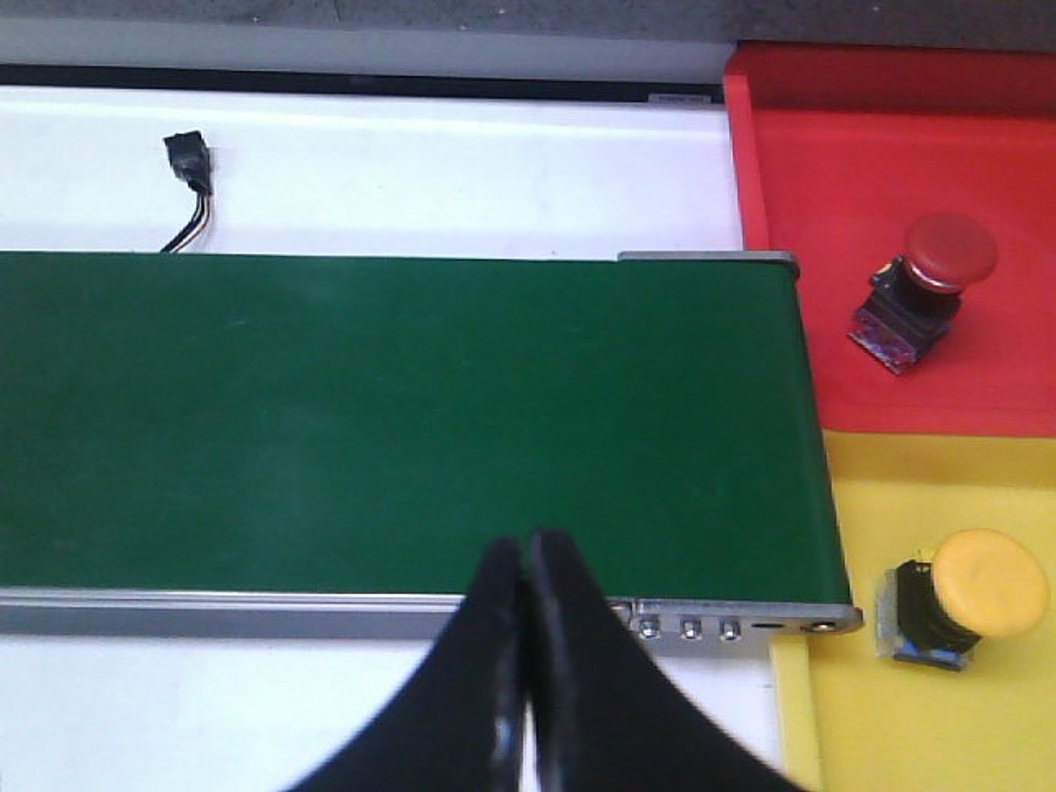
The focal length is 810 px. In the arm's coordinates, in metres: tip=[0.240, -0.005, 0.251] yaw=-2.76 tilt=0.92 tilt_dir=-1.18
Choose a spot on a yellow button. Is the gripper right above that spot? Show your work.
Yellow button: pixel (992, 586)
Spot straight below the gripper: (556, 786)
Error right in the image ≈ 0.149 m
Error up in the image ≈ 0.051 m
Image right, in the arm's axes = (cos(yaw), sin(yaw)) = (cos(-2.76), sin(-2.76)) = (-0.928, -0.372)
Image up, in the arm's axes = (-sin(yaw), cos(yaw)) = (0.372, -0.928)
Move = error right × image right + error up × image up = 0.149 × (-0.928, -0.372) + 0.051 × (0.372, -0.928) = (-0.119, -0.103) m
Goal = tip + move = (0.240, -0.005) + (-0.119, -0.103) = (0.121, -0.108) m
Length of the move = √((-0.119)² + (-0.103)²) = 0.157 m
Lined up (within 0.02 m)? 0.157 ≥ 0.02, so no
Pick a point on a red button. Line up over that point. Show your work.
Red button: pixel (951, 251)
Spot straight below the gripper: (556, 786)
Error right in the image ≈ 0.175 m
Error up in the image ≈ 0.194 m
Image right, in the arm's axes = (cos(yaw), sin(yaw)) = (cos(-2.76), sin(-2.76)) = (-0.928, -0.372)
Image up, in the arm's axes = (-sin(yaw), cos(yaw)) = (0.372, -0.928)
Move = error right × image right + error up × image up = 0.175 × (-0.928, -0.372) + 0.194 × (0.372, -0.928) = (-0.090, -0.245) m
Goal = tip + move = (0.240, -0.005) + (-0.090, -0.245) = (0.150, -0.250) m
Length of the move = √((-0.090)² + (-0.245)²) = 0.261 m
Lined up before moving (within 0.02 m)? 0.261 ≥ 0.02, so no
